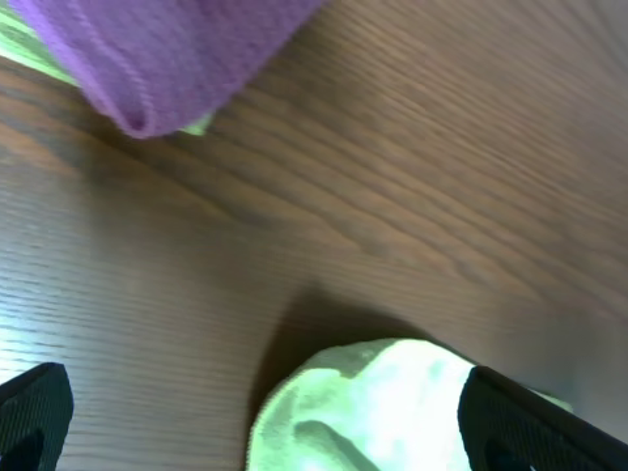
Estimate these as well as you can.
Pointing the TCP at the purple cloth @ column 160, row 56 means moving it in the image up.
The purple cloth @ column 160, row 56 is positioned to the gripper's left.
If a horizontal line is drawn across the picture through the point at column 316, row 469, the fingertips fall above it.
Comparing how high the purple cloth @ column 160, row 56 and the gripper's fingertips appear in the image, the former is higher.
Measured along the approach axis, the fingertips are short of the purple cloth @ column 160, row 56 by 3.3 inches.
